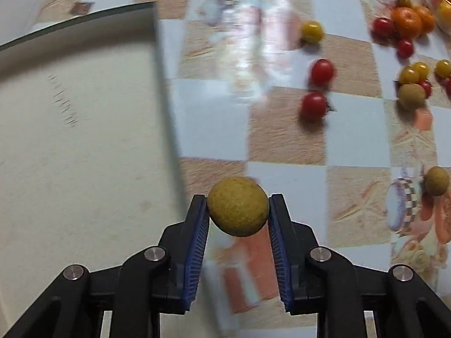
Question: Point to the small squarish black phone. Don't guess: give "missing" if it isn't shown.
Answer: missing

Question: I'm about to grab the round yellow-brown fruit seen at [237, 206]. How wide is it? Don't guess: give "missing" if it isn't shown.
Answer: ~0.026 m

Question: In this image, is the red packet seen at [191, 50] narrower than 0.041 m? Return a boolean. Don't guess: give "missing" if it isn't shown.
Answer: missing

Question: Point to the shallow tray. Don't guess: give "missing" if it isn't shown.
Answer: [60, 140]

